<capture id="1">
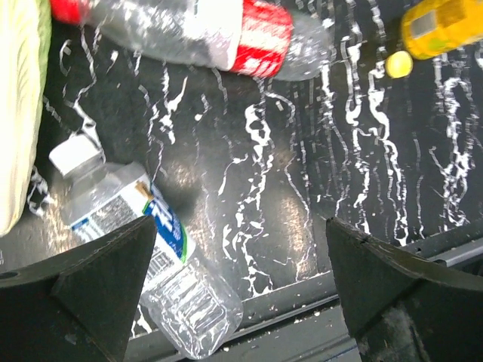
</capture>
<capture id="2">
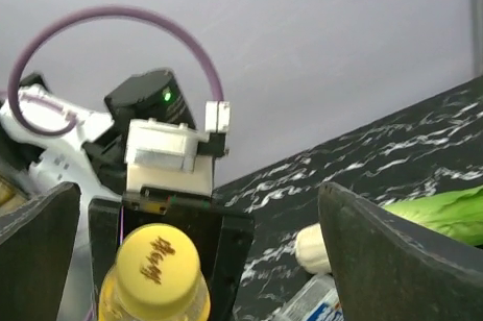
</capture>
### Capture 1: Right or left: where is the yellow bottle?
Right.

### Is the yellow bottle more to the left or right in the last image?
Left.

